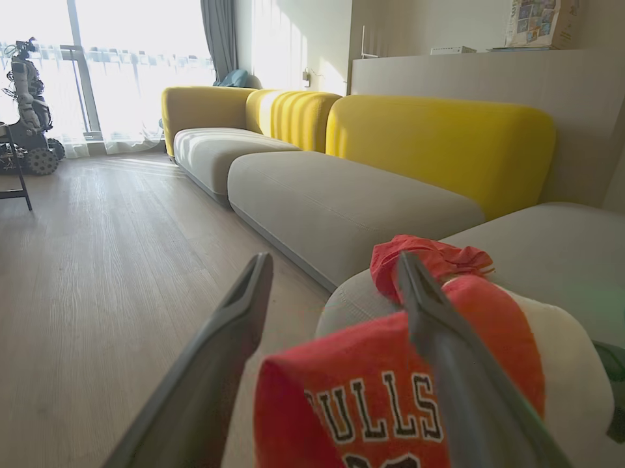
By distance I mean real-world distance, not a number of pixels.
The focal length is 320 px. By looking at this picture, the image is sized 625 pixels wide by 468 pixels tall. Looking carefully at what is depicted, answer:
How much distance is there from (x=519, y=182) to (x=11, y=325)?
1777 millimetres

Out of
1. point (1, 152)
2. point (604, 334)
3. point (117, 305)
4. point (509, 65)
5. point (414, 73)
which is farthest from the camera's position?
point (1, 152)

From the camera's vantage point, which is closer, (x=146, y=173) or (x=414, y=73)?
(x=414, y=73)

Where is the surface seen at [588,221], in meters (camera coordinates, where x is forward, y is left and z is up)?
(0.867, -0.827, 0.035)

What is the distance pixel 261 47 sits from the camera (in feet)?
10.828

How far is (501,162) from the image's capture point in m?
1.084

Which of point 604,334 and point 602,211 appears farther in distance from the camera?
point 602,211

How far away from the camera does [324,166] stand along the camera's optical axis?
1.433 meters

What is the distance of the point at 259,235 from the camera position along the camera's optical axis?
1.645 metres

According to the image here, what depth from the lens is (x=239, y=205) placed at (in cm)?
166.3

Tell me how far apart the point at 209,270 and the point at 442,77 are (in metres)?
1.483

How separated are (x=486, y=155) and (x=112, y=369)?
1.350 metres

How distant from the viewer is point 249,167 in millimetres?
1551

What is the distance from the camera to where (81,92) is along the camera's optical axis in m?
3.273

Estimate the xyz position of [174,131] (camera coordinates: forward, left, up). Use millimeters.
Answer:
(2817, 1185, 884)

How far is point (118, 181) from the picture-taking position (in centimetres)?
258.3

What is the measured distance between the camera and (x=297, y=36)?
2.692 meters

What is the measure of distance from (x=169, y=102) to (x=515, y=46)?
2.561 meters

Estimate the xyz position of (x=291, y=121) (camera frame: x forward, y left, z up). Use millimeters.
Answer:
(2261, 146, 803)

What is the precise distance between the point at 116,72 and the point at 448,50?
3335 mm

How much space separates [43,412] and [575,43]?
220.9cm

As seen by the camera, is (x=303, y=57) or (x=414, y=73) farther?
(x=303, y=57)

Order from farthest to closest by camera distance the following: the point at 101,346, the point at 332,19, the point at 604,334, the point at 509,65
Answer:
the point at 332,19 → the point at 509,65 → the point at 101,346 → the point at 604,334
